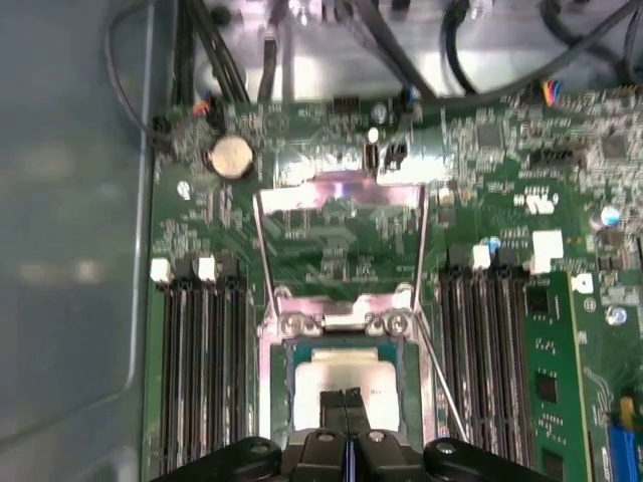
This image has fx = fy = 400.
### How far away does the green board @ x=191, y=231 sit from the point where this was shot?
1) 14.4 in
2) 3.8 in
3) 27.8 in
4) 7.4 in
4

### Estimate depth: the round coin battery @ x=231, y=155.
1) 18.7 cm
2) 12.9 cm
1

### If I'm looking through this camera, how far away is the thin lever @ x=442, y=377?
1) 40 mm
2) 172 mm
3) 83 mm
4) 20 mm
2

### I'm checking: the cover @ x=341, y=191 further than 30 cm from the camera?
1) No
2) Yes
1

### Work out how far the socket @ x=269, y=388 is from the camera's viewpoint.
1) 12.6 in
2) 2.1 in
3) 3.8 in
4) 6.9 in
4

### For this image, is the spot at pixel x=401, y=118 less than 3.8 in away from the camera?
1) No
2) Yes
1

